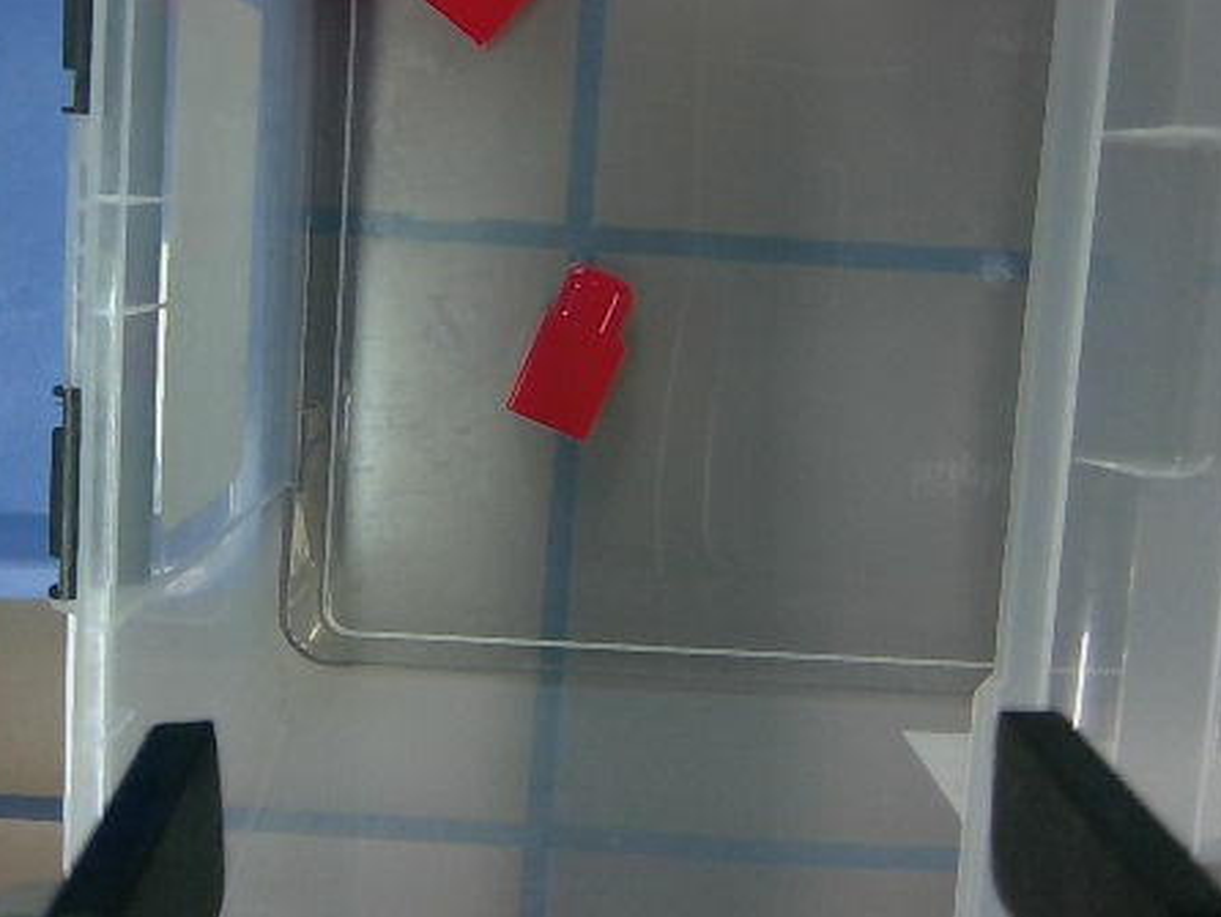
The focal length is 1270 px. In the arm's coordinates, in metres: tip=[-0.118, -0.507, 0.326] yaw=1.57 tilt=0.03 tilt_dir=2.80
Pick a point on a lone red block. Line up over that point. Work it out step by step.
Lone red block: pixel (576, 354)
Where the gripper would land: (528, 387)
Offset right in the picture: about 0.017 m
Offset up in the picture: about 0.011 m
Picture right, in the arm's axes = (cos(yaw), sin(yaw)) = (cos(1.57), sin(1.57)) = (0.001, 1.000)
Picture up, in the arm's axes = (-sin(yaw), cos(yaw)) = (-1.000, 0.001)
Move = offset right * picture right + offset up * picture up = 0.017 * (0.001, 1.000) + 0.011 * (-1.000, 0.001) = (-0.011, 0.017) m
New position = tip + move = (-0.118, -0.507) + (-0.011, 0.017) = (-0.129, -0.490) m
Distance to move = sqrt((-0.011)^2 + 0.017^2) = 0.02025 m
Lined up already (within 0.02 m)? 0.02025 >= 0.02, so no
